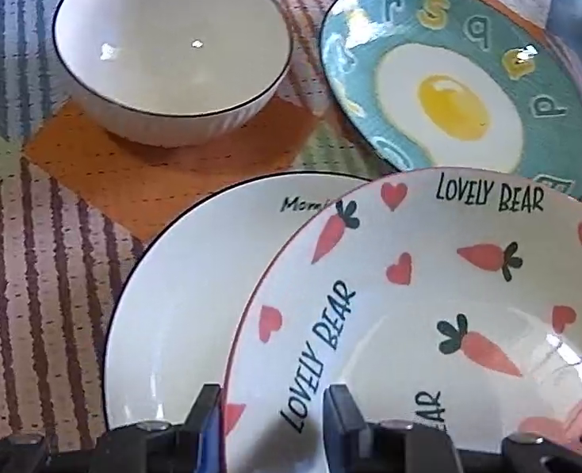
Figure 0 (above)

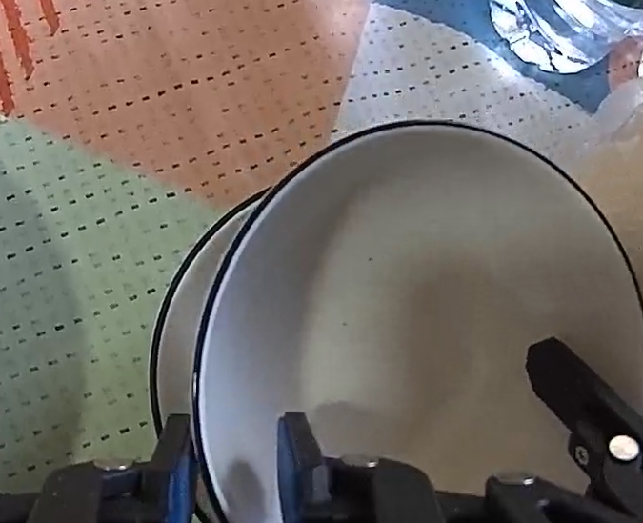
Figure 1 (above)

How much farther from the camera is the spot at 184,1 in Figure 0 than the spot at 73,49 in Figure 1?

0.046 meters.

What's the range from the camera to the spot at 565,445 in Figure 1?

Around 0.172 meters.

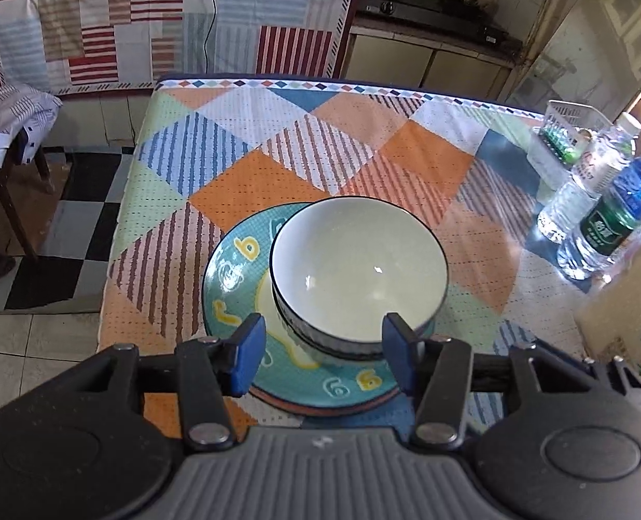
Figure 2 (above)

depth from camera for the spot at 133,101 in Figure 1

Around 0.261 meters.

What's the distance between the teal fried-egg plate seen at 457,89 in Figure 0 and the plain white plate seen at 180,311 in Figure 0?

Around 0.254 meters.

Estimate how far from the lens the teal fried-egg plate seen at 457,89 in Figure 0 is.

Around 0.388 meters.

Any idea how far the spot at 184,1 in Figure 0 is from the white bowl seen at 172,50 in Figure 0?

Around 0.029 meters.

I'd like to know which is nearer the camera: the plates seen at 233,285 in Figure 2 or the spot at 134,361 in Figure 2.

The spot at 134,361 in Figure 2.

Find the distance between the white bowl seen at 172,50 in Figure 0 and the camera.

Around 0.310 meters.

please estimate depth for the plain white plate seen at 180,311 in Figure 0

Around 0.240 meters.

